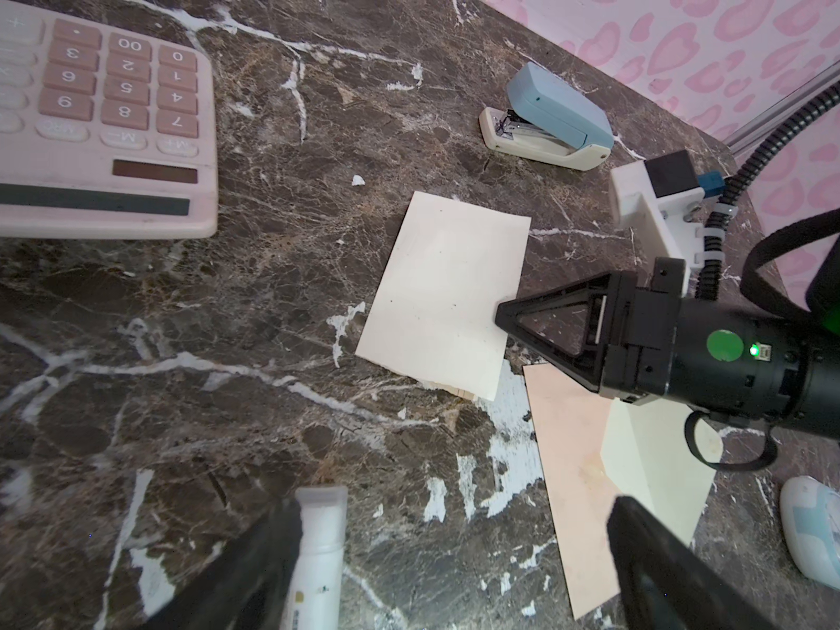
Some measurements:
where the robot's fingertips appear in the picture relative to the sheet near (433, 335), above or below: below
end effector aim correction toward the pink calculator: left 17.8 centimetres, up 9.7 centimetres
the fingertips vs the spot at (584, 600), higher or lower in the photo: higher
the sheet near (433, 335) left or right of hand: left
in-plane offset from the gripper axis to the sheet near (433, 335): left 1.1 centimetres, down 3.5 centimetres
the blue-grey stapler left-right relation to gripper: right
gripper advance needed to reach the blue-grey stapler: 31.7 centimetres
